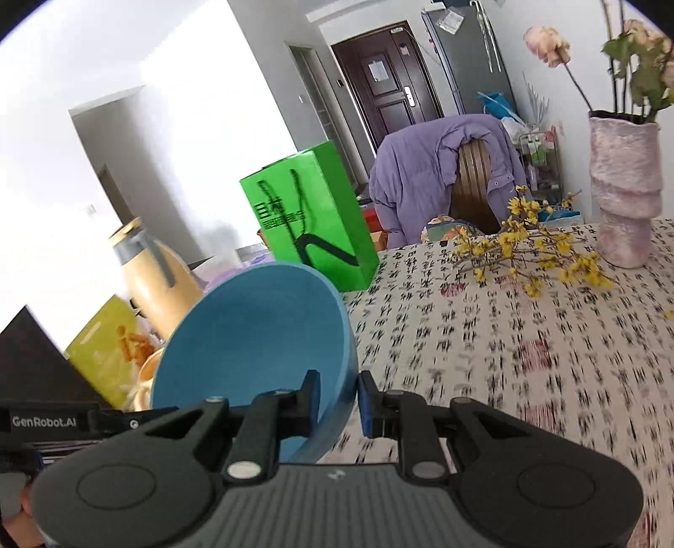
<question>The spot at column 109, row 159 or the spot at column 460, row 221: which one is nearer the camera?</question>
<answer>spot at column 460, row 221</answer>
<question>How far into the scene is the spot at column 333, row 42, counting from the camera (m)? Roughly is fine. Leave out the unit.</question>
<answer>3.4</answer>
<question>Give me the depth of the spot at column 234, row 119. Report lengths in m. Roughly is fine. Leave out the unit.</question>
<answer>2.5</answer>
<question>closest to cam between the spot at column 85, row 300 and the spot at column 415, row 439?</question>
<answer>spot at column 415, row 439</answer>
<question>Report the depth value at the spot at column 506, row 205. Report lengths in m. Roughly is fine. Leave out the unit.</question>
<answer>0.9</answer>
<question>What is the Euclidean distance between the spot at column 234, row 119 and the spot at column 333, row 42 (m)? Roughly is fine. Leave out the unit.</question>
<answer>2.5</answer>
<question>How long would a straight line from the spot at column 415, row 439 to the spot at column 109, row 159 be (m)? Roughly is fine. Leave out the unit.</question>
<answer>4.9</answer>
